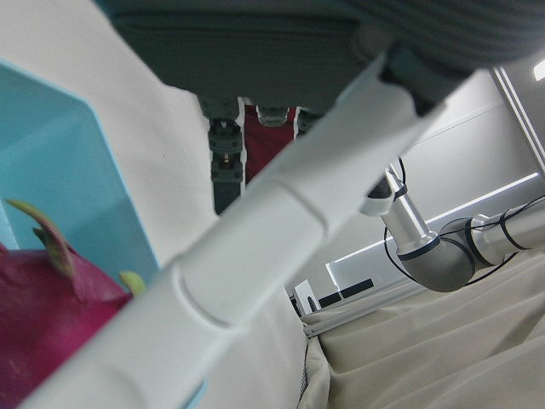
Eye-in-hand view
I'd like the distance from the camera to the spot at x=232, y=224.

71 mm

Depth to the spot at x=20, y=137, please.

308 mm

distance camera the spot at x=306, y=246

73 mm

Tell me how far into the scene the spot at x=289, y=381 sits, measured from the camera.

833 mm

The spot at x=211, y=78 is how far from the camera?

97 mm

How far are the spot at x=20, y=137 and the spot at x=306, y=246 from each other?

318 mm

